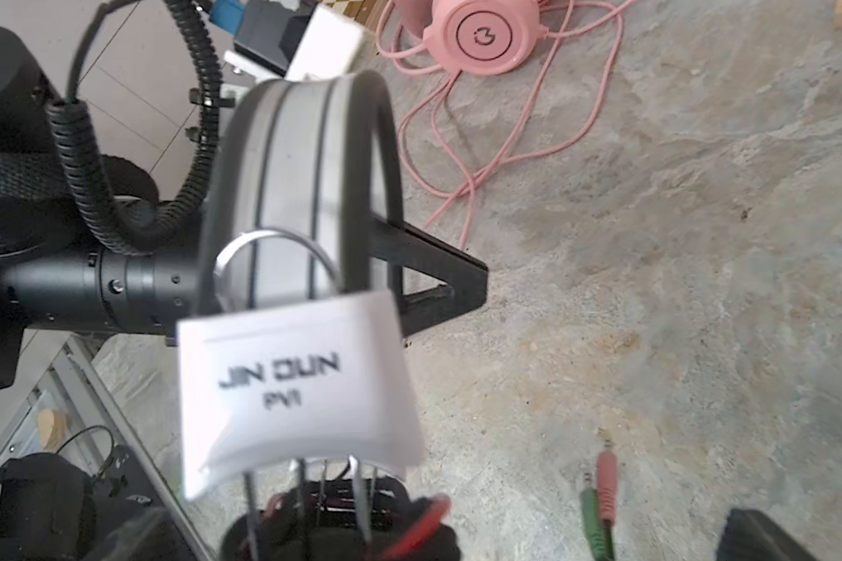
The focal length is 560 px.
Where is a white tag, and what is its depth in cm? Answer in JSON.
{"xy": [296, 385], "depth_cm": 10.9}
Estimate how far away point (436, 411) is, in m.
0.439
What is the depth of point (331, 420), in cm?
10.9
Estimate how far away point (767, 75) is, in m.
0.426
